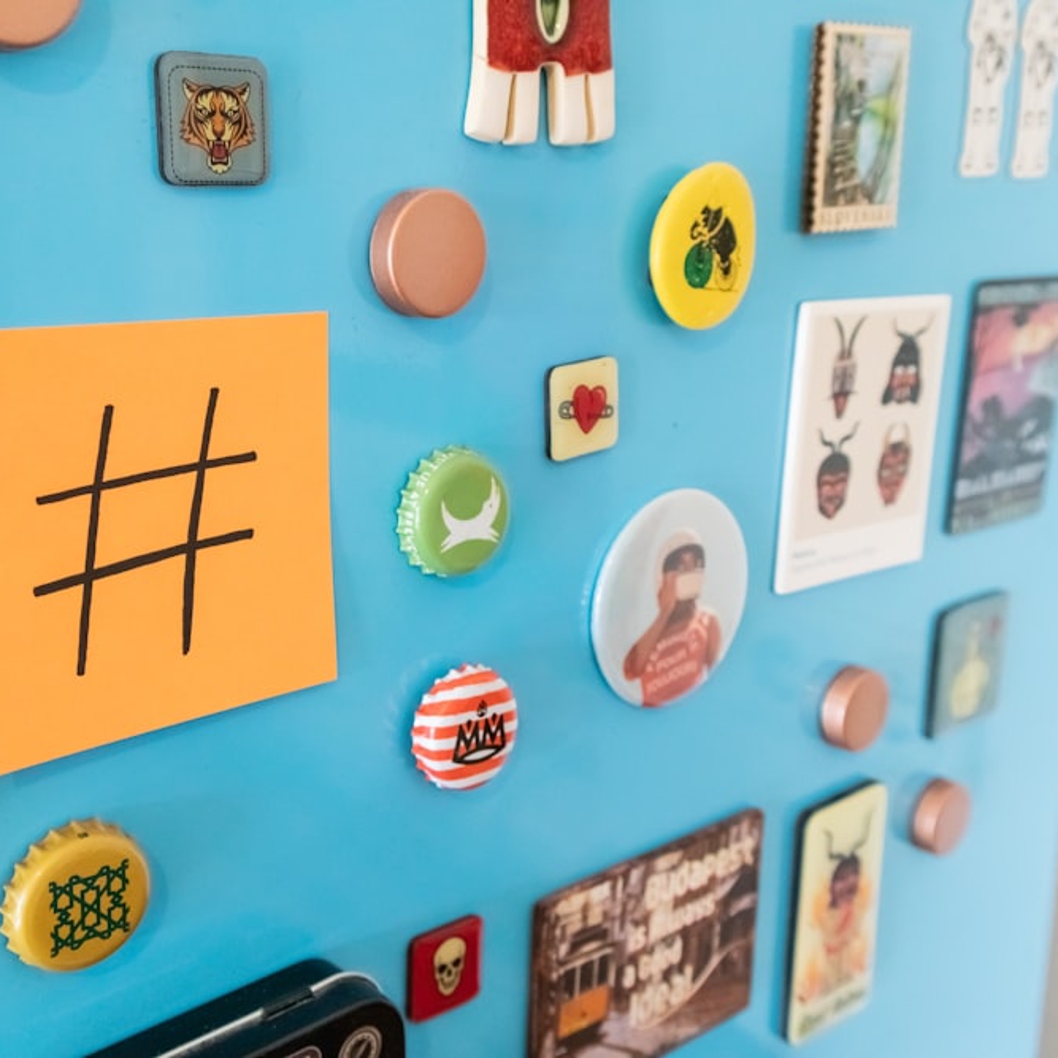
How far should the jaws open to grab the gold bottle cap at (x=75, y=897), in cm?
3.0
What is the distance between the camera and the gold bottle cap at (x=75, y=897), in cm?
28.8
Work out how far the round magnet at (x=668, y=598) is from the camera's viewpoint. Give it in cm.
36.6
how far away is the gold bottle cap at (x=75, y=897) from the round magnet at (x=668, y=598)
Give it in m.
0.152
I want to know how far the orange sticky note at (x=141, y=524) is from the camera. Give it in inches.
11.3
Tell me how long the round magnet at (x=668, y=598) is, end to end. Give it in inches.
2.0
